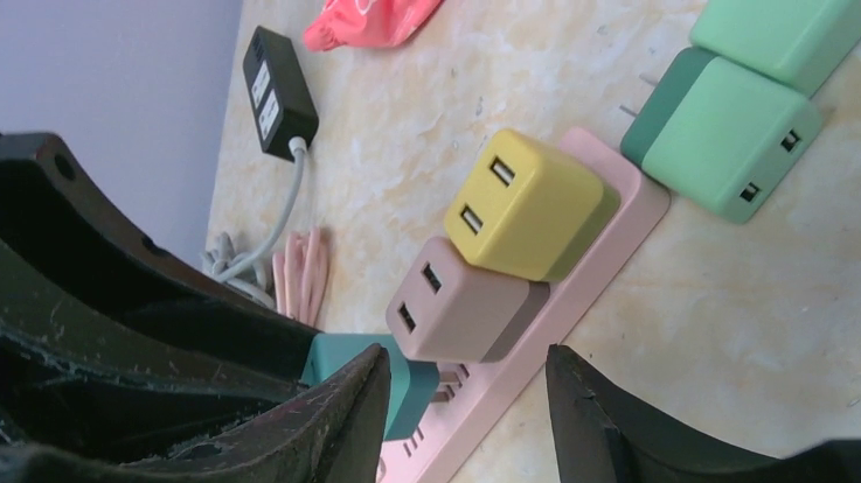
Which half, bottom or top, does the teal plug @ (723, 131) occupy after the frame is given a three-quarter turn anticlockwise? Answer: bottom
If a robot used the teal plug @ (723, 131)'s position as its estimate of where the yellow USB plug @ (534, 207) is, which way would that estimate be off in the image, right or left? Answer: right
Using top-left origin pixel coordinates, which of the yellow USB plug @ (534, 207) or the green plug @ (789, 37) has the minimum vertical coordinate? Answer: the green plug
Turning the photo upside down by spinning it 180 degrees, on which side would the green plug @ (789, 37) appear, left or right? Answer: left
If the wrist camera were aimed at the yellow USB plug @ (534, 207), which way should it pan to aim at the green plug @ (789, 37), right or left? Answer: right
